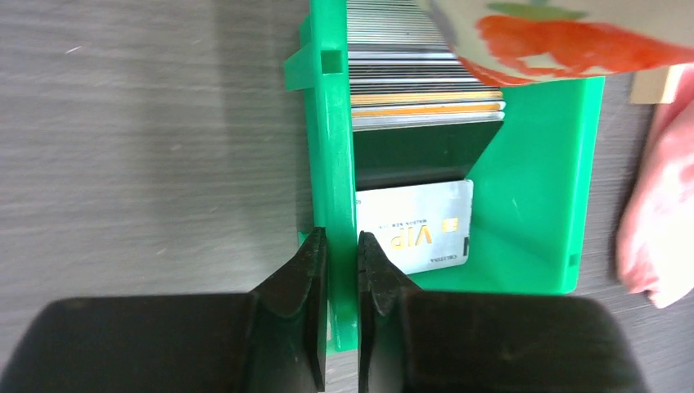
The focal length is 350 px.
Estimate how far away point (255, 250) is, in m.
0.19
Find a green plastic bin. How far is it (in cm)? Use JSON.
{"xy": [529, 175], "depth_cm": 17.6}
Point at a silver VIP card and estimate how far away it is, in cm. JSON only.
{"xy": [415, 216], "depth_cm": 20.9}
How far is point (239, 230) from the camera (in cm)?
18.8
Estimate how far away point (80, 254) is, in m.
0.16
